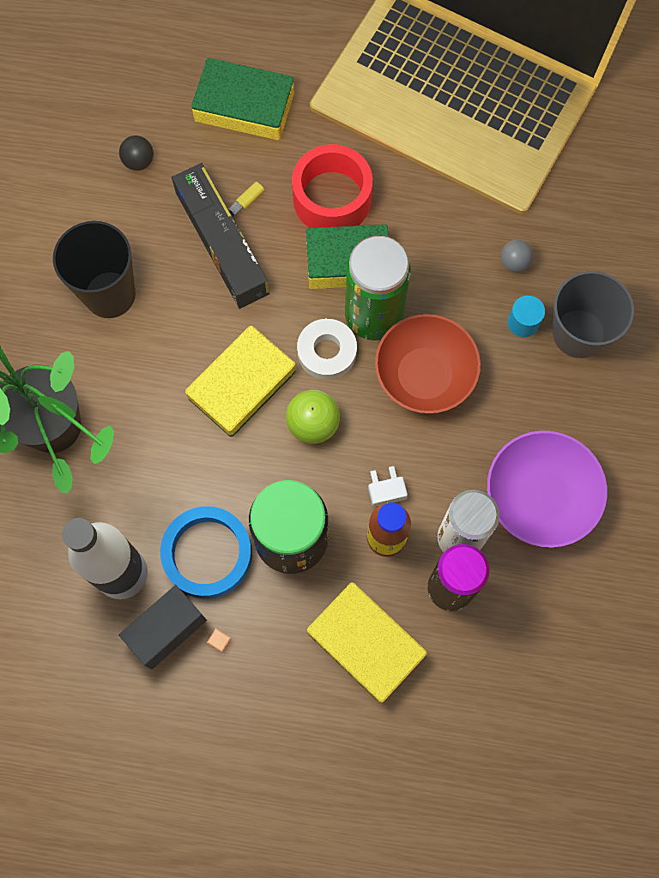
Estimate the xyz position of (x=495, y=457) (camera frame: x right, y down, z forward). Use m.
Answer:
(0.190, 0.021, 1.277)

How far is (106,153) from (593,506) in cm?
74.8

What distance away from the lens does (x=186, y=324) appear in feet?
4.46

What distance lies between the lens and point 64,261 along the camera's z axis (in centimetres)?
129.4

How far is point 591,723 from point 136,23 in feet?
3.44

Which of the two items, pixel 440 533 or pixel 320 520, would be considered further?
pixel 440 533

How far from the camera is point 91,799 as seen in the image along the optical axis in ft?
3.96

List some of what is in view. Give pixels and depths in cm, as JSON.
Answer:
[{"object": "bowl", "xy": [547, 489], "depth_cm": 129.8}, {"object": "box", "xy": [220, 236], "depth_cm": 134.6}]

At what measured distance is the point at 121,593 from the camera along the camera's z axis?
1233 mm

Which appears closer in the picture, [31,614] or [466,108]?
[31,614]

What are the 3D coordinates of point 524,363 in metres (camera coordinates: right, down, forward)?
(0.235, -0.090, 1.345)

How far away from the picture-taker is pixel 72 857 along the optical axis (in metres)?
1.19

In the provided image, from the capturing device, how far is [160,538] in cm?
128.6

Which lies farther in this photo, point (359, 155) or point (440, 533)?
point (359, 155)

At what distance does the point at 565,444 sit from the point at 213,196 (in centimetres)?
51.8

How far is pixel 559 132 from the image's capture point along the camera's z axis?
1.42 metres

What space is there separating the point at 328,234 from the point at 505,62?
34.7cm

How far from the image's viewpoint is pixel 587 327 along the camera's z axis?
4.442ft
